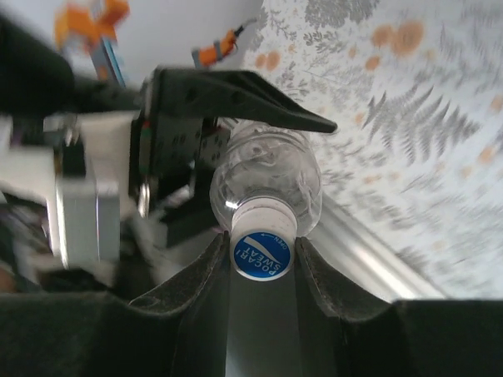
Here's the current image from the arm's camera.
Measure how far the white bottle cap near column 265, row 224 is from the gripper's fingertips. About 0.8 in.
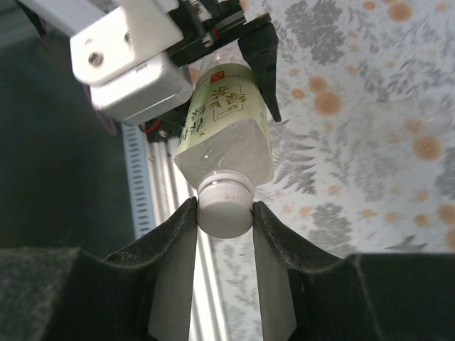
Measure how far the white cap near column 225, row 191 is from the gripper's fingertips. About 0.4 in.
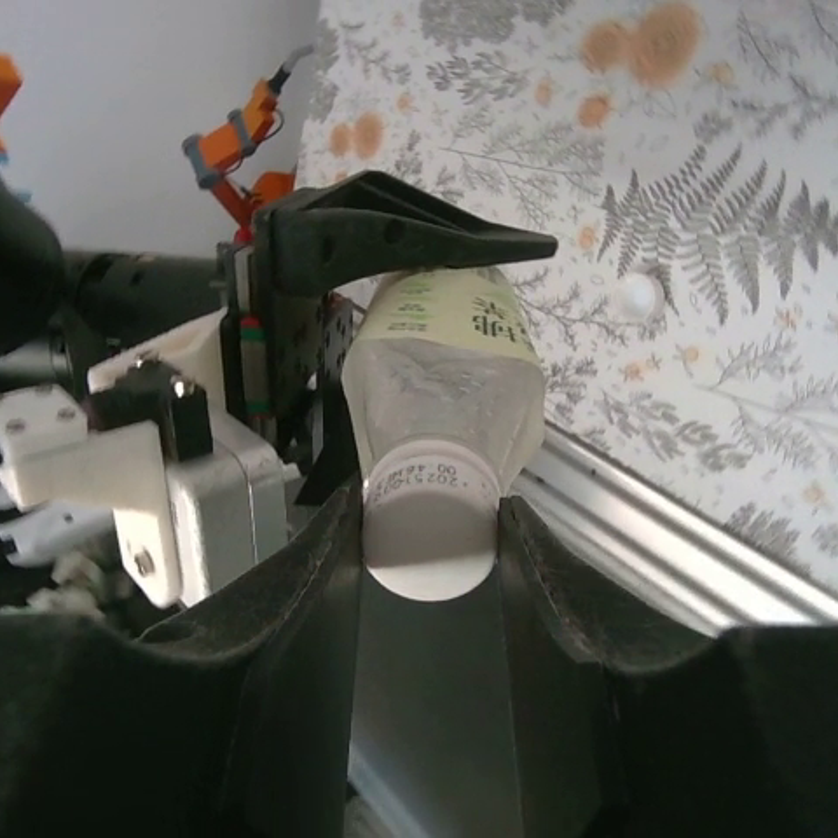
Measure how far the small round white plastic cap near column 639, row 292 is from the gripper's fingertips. About 13.4 in.
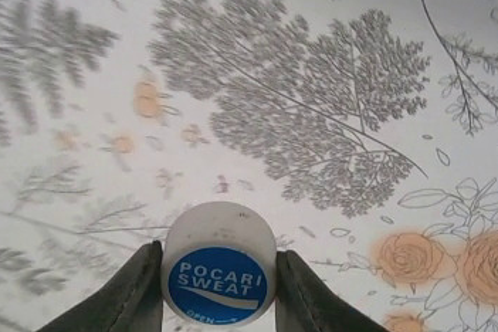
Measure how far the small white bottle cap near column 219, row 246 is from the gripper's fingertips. About 0.8 in.
